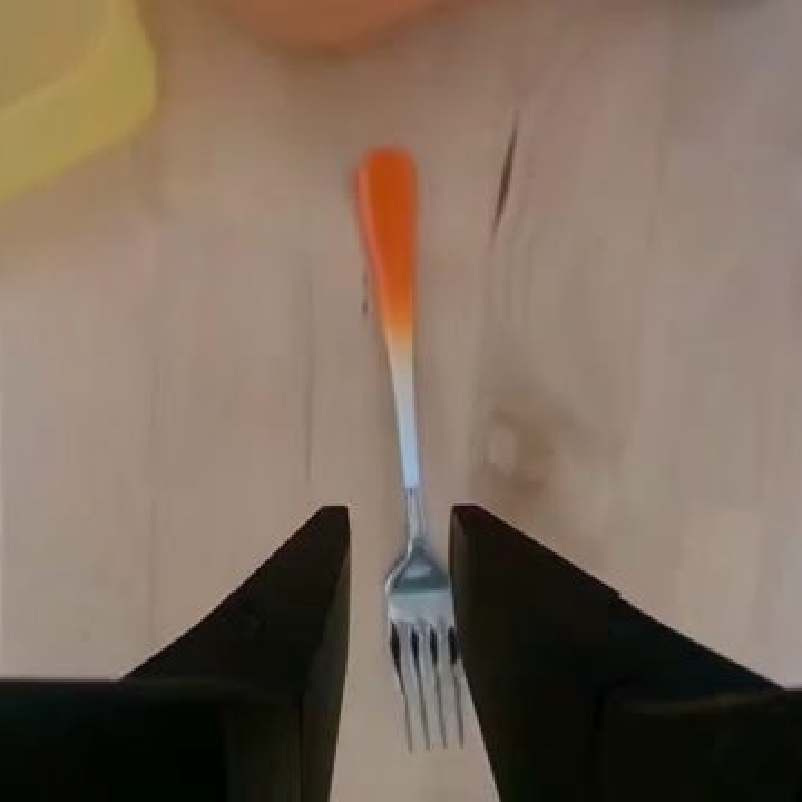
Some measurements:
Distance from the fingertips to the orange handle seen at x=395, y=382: 11 centimeters.
